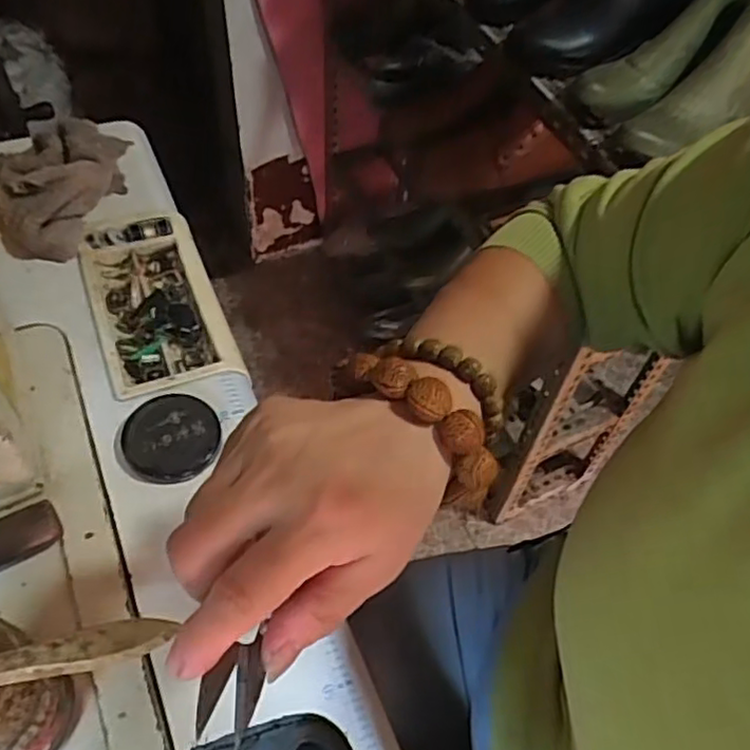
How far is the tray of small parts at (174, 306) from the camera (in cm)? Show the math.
Edges: (136, 218), (181, 383)
Real size ≈ 13.9 cm
Size in the image = √((181 − 136)² + (383 − 218)²) = 171 px
Focal length ≈ 680 px
Distance from the camera = focal length × real size ÷ size in the image = 680 × 13.9 ÷ 171 = 55.3 cm
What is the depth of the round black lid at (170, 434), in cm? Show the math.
Edges: (119, 439), (221, 439)
Real size ≈ 7.0 cm
Size in the image = 221 − 119 = 102 px
Distance from the camera = focal length × real size ÷ size in the image = 680 × 7.0 ÷ 102 = 46.7 cm
